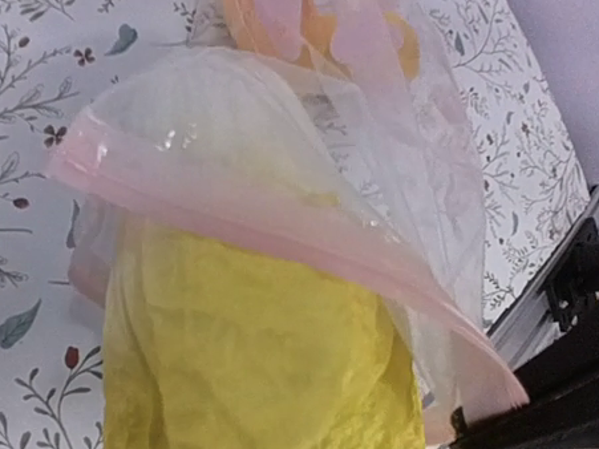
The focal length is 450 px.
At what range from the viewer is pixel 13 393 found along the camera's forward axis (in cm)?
18.2

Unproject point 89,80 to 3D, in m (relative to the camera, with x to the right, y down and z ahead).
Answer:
(-0.120, -0.085, 0.235)

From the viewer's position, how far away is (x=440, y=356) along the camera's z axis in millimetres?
92

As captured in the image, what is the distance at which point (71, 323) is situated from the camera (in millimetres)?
206

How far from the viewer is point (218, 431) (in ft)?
0.24

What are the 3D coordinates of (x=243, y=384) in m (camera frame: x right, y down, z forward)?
(-0.010, 0.030, 0.080)

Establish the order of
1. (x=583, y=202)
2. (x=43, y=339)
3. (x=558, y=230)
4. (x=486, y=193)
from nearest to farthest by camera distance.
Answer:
(x=43, y=339) < (x=486, y=193) < (x=558, y=230) < (x=583, y=202)

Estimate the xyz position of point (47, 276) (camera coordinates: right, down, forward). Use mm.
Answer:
(-128, 26, 204)

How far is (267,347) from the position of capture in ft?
0.28

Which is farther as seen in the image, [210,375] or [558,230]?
[558,230]

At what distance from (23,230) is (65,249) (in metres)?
0.03

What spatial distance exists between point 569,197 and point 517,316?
23.2cm

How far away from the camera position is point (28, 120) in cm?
21.2

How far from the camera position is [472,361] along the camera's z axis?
86 millimetres

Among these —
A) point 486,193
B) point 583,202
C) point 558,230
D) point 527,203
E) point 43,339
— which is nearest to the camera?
point 43,339

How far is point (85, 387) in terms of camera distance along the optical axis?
203 millimetres

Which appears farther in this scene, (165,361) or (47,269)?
(47,269)

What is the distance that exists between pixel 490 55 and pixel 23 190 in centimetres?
51.3

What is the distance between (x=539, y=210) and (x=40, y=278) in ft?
1.65

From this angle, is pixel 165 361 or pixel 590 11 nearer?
pixel 165 361

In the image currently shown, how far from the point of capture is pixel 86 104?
0.23 metres

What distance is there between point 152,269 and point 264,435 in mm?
43

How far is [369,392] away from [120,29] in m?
0.25
